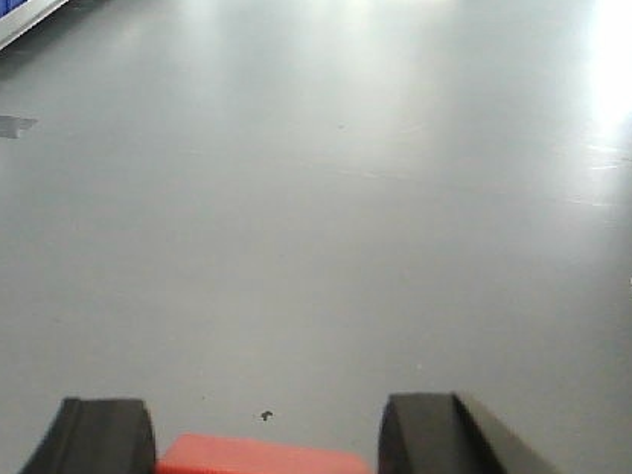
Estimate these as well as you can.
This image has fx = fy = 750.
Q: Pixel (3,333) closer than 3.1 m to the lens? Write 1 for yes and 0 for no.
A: 1
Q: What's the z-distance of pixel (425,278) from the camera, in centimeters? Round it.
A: Approximately 175 cm
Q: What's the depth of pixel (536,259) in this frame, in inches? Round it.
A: Approximately 71 in
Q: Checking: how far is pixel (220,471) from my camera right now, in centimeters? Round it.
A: Approximately 10 cm
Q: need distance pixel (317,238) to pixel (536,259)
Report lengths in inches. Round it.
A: Approximately 20 in
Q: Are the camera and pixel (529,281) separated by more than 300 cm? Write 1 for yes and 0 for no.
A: 0
